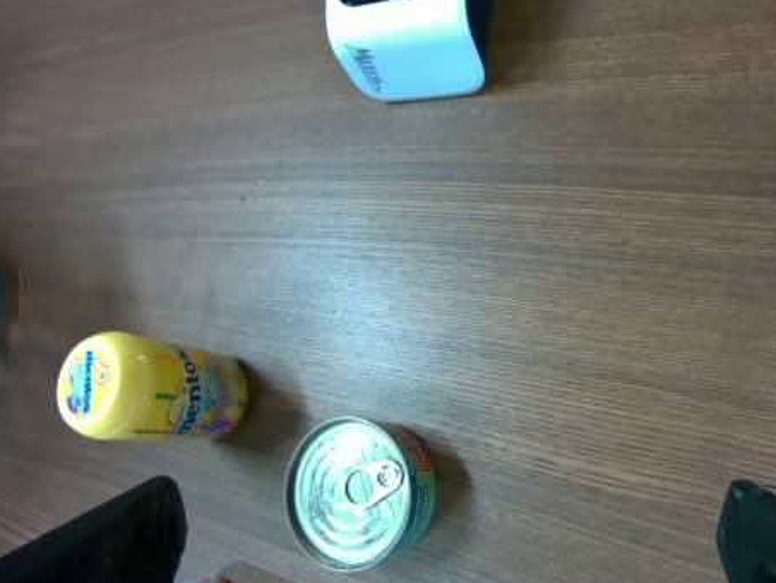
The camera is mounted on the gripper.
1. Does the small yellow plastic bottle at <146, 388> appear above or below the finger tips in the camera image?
above
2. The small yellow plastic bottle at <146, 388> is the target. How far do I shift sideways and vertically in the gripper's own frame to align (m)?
left: 0.161, then down: 0.090
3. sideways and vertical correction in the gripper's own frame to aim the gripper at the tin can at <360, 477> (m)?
left: 0.047, then down: 0.127
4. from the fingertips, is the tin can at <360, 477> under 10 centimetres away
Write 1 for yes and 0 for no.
0
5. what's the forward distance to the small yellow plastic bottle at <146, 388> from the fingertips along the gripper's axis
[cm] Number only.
17.1
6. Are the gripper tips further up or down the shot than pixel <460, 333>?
down
